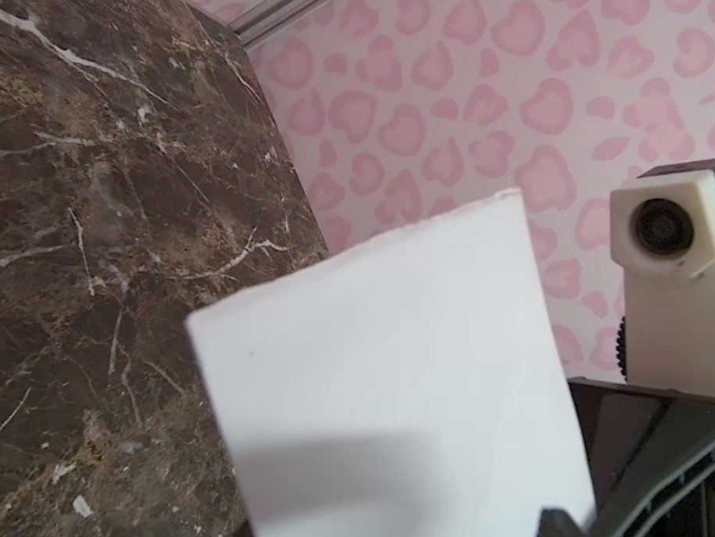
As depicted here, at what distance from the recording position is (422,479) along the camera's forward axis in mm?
103

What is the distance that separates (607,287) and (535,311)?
2.130ft

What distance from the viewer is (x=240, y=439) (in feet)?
0.268

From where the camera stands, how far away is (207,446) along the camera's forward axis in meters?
0.374

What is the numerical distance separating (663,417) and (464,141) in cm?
60.5

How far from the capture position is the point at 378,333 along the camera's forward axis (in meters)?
0.098

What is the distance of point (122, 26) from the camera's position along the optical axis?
1.570 ft

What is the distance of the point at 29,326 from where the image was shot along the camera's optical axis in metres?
0.291

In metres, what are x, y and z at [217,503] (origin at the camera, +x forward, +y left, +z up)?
(0.363, 0.089, -0.143)

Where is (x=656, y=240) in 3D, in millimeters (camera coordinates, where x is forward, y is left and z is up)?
(179, -108, 9)

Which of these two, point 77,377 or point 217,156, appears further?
point 217,156

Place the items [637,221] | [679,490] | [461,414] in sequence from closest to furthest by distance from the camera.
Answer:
[461,414] < [679,490] < [637,221]

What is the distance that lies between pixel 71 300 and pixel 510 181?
1.857 ft

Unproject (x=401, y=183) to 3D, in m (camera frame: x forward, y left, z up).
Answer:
(0.759, -0.067, 0.118)

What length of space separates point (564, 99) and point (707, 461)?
62.6 centimetres

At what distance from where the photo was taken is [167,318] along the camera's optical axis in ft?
1.269

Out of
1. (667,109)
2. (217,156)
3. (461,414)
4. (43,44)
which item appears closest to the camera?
(461,414)

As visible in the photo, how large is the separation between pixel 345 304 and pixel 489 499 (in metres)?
0.055

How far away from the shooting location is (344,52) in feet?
2.495

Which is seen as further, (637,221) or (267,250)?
(267,250)

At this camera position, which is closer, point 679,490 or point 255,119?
point 679,490

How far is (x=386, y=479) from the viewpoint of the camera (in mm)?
98

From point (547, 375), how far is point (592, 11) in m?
0.696
